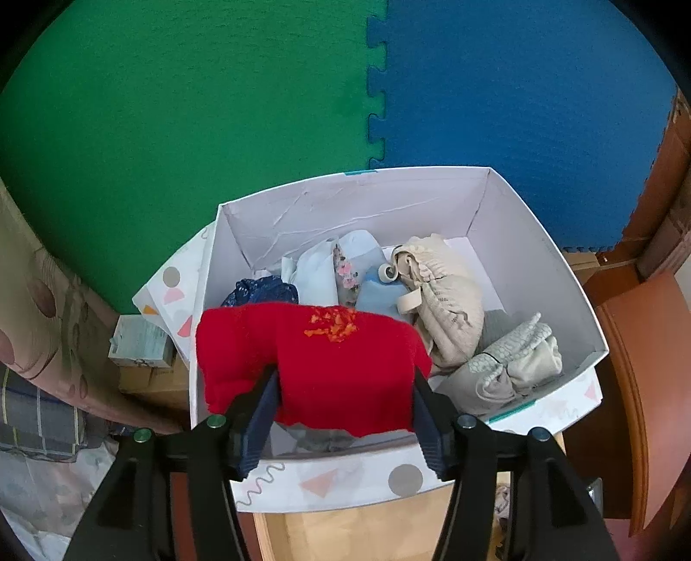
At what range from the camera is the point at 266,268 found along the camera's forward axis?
12.14 inches

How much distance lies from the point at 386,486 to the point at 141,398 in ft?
2.112

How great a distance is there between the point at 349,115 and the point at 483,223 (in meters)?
0.232

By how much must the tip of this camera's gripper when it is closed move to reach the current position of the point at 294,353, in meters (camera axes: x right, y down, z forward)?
(-0.020, -0.011, -0.022)

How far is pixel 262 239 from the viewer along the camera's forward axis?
276 millimetres

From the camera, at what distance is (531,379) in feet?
0.504

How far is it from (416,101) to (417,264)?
0.260 m

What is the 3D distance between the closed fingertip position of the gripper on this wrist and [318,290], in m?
0.127

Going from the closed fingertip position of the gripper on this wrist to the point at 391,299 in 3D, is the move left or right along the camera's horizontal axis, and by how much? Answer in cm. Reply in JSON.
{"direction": "right", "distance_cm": 4.4}

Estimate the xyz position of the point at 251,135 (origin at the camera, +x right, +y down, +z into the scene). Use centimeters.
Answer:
(-13.0, -22.8, 31.2)

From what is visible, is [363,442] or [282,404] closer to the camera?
[282,404]

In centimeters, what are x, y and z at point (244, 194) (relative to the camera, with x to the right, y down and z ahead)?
(-15.9, -16.5, 38.7)

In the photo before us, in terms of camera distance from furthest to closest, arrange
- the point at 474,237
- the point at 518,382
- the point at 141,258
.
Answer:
1. the point at 141,258
2. the point at 474,237
3. the point at 518,382

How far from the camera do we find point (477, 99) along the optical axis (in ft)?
0.925

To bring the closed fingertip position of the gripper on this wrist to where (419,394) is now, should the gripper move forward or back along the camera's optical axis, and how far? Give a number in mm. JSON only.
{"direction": "back", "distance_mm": 35}

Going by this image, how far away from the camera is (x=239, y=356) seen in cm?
11.7

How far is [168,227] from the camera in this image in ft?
1.303

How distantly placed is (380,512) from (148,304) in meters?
0.500

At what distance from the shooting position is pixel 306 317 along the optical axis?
4.60 inches

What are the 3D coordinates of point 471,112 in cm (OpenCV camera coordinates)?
(19.9, -28.5, 30.3)

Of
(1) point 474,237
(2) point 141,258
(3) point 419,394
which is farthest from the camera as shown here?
(2) point 141,258

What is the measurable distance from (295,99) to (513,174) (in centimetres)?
41.3

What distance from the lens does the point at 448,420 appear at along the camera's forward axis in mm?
77

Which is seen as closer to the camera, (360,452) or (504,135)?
(360,452)

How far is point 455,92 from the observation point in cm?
27.6

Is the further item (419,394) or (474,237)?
(474,237)

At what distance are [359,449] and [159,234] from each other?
47.9 cm
